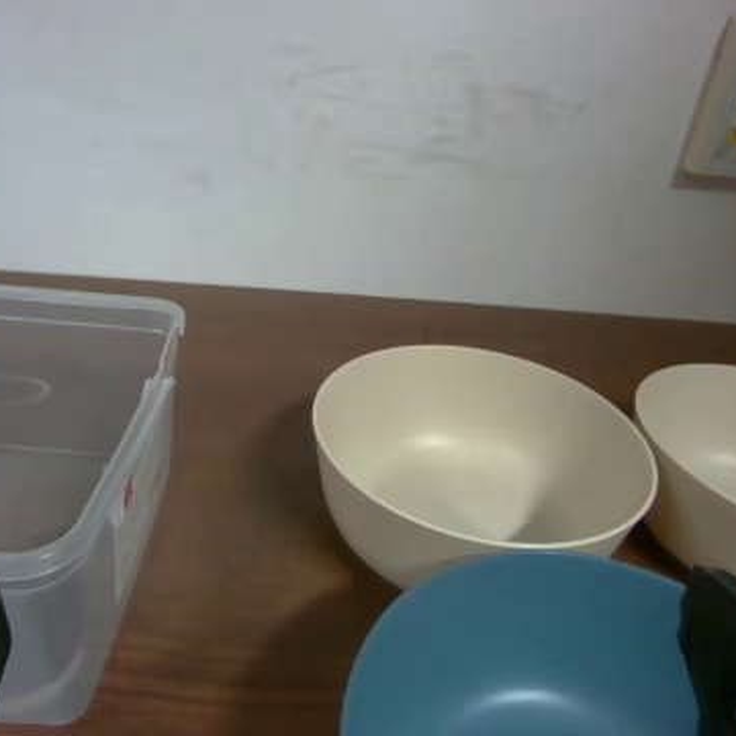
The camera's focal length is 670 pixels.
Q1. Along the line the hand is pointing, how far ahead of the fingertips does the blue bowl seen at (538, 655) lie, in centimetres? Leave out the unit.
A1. 12.2

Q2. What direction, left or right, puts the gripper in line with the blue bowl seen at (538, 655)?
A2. right

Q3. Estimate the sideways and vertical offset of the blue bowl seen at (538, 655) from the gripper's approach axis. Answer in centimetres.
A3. right: 8.4, down: 14.5

